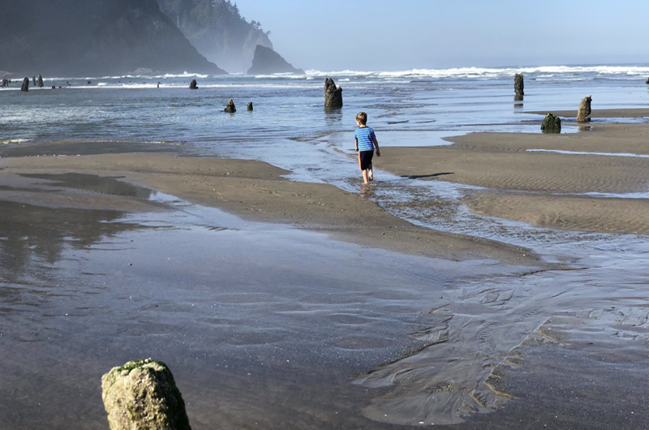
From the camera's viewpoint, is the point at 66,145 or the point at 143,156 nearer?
the point at 143,156

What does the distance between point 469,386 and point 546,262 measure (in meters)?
3.01

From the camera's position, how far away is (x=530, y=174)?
39.0 ft

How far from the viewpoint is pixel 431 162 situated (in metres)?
13.5

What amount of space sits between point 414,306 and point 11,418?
2873 mm

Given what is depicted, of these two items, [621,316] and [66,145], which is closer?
[621,316]

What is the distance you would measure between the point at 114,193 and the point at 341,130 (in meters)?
11.9

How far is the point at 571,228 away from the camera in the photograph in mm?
7844

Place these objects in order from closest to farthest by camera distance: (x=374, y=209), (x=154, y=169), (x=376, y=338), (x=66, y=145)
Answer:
(x=376, y=338), (x=374, y=209), (x=154, y=169), (x=66, y=145)

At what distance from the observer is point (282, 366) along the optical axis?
399cm

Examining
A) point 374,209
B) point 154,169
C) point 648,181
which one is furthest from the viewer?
point 154,169

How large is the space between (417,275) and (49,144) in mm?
15407

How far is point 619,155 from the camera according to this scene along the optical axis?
14070 mm

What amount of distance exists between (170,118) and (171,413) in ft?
88.2

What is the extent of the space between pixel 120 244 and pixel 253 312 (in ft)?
9.17

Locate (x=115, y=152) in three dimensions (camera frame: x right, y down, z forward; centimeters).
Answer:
(-510, -152, 1595)

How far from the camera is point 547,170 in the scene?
12172 millimetres

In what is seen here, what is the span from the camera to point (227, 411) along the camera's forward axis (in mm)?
3451

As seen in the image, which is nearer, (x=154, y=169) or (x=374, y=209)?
(x=374, y=209)

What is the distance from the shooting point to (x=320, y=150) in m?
16.1

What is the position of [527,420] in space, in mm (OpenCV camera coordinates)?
(1039, 1052, 3338)

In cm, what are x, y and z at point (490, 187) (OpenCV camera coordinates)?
(272, -45, 1070)

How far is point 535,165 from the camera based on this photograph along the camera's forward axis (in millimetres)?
12750
